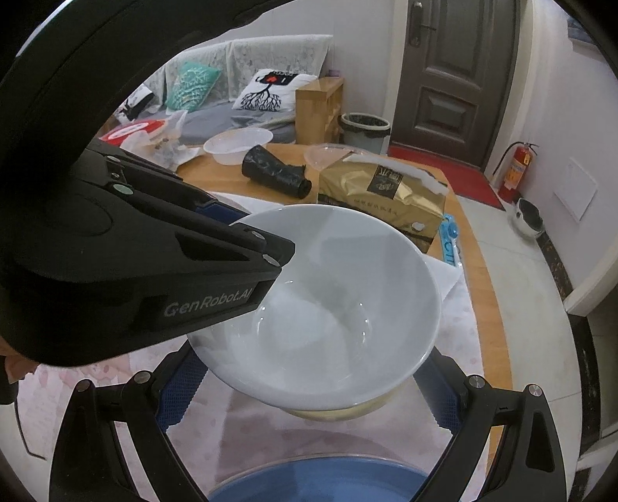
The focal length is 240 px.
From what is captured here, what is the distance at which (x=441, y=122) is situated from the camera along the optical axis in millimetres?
1325

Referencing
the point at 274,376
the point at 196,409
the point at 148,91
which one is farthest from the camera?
the point at 148,91

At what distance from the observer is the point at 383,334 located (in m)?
0.112

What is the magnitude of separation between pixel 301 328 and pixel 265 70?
1.436 metres

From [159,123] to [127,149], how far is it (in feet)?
0.396

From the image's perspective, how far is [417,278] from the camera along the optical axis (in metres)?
0.109

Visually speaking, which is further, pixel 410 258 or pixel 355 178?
pixel 355 178

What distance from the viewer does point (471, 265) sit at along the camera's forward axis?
9.42 inches

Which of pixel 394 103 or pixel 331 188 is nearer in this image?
pixel 331 188

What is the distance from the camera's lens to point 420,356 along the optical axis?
0.256 feet

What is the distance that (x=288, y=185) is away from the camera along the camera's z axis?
1.024ft

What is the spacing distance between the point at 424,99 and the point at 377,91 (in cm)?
38.9

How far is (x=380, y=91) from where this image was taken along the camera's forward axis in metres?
1.152

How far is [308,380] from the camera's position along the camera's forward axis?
101mm

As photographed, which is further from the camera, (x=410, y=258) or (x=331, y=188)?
(x=331, y=188)

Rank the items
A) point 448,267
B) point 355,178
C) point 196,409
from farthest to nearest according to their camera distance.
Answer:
point 355,178 > point 448,267 > point 196,409

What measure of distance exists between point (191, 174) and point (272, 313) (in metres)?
0.347

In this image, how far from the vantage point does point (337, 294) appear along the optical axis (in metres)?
0.139

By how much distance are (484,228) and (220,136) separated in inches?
47.53

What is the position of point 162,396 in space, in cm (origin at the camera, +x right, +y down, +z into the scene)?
(-4.9, 4.8, 5.8)

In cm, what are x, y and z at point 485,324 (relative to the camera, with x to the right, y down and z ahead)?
(18.2, 7.2, 18.7)

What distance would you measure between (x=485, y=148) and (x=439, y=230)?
175.4 centimetres

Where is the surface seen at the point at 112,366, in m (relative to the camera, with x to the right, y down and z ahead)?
(-0.180, 0.103, 0.143)
